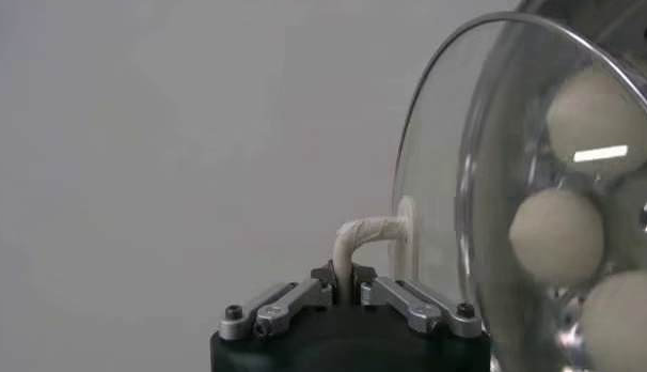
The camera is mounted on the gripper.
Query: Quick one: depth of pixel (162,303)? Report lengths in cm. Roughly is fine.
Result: 53 cm.
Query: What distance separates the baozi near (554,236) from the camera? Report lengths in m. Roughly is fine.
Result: 0.26 m.
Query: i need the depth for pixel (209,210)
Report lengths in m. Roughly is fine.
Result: 0.54 m.
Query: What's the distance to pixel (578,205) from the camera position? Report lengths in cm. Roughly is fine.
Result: 26 cm.
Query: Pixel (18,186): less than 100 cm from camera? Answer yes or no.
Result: Yes.
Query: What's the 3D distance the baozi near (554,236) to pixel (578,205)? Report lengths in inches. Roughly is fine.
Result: 1 in.
